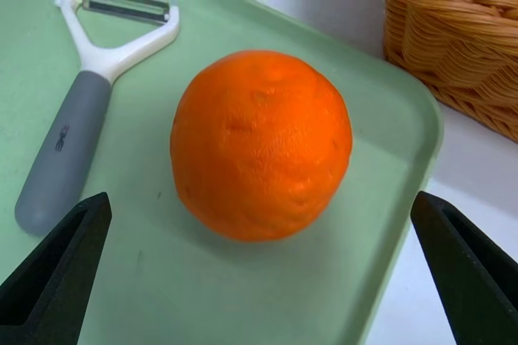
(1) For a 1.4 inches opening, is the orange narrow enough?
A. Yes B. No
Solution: B. No
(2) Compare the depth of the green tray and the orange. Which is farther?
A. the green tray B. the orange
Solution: A. the green tray
